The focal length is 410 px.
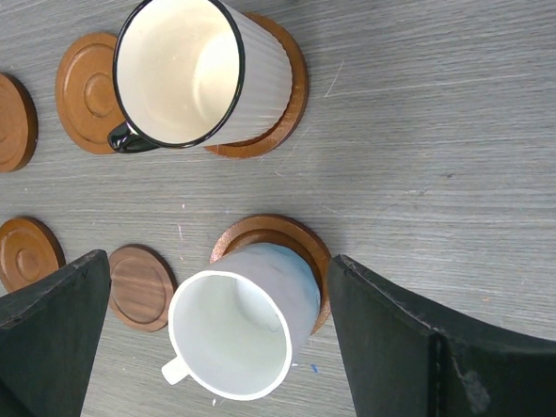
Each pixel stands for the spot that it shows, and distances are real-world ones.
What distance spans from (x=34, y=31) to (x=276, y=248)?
0.332 metres

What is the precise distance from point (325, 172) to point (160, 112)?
13.0 cm

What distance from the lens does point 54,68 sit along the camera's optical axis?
0.384m

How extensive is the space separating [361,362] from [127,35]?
0.723 feet

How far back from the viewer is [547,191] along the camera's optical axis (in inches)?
10.78

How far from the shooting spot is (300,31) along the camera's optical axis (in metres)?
0.303

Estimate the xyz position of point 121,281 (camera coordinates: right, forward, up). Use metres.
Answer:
(-0.158, 0.396, -0.075)

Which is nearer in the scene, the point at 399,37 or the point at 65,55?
the point at 399,37

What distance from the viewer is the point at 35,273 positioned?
1.435 feet

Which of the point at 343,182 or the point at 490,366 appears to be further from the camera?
the point at 343,182

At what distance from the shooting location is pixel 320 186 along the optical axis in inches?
12.56

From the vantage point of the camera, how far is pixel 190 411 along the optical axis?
403mm

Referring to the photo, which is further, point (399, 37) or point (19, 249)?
point (19, 249)

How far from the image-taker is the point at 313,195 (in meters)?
0.322

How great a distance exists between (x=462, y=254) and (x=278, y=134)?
0.506 ft

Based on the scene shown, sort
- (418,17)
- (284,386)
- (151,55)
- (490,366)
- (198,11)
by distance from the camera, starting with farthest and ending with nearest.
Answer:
1. (284,386)
2. (418,17)
3. (151,55)
4. (198,11)
5. (490,366)

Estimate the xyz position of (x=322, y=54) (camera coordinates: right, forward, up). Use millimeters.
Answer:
(31, 301, 112)

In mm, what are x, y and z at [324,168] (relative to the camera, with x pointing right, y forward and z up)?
(34, 316, 30)

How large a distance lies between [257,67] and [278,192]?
12.2 cm

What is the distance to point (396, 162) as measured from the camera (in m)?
0.299

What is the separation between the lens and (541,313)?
11.30 inches

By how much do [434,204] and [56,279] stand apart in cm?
25.5

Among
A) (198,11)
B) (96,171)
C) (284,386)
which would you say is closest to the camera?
(198,11)
